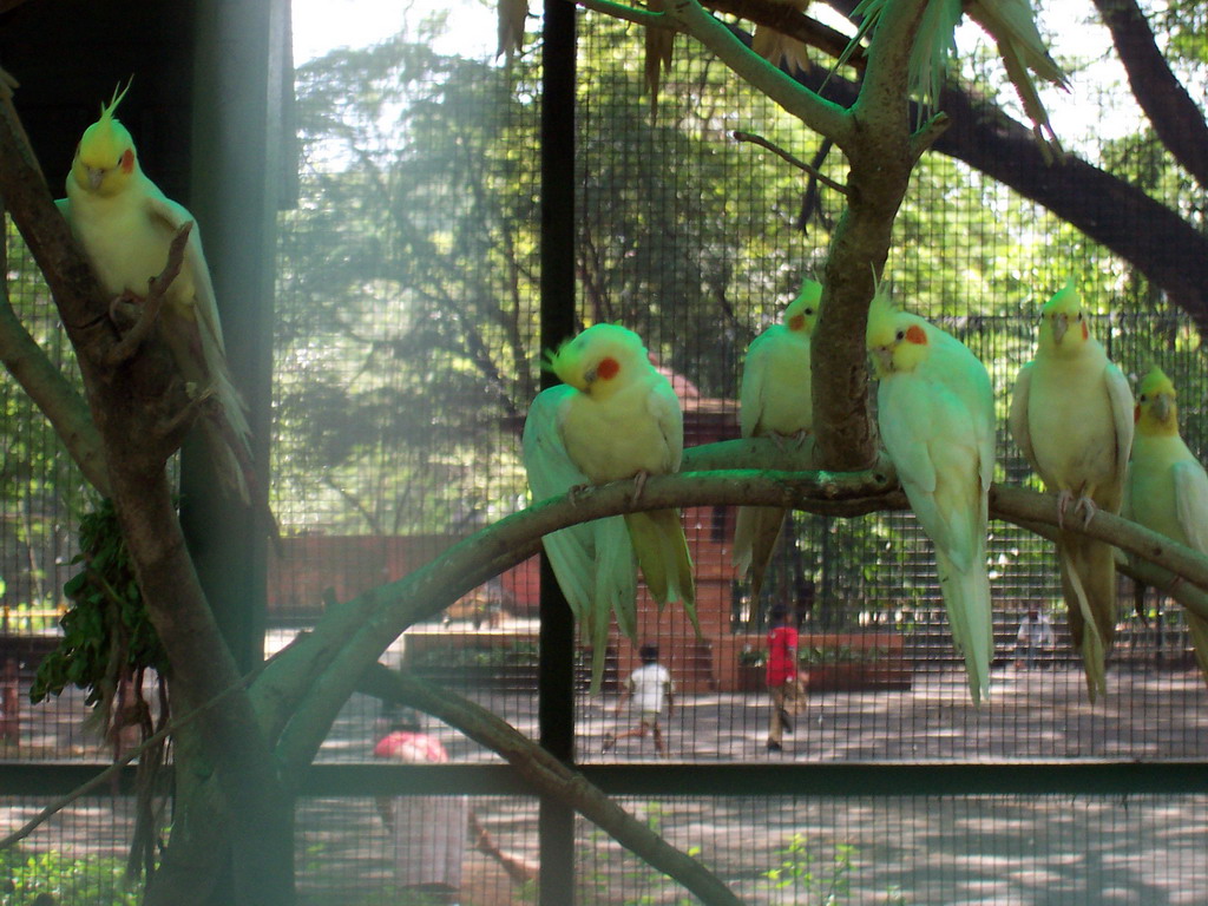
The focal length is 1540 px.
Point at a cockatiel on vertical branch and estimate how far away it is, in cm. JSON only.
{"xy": [139, 255], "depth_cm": 106.5}
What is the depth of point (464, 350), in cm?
124.0
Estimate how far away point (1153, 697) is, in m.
1.30
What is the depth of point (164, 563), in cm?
97.9
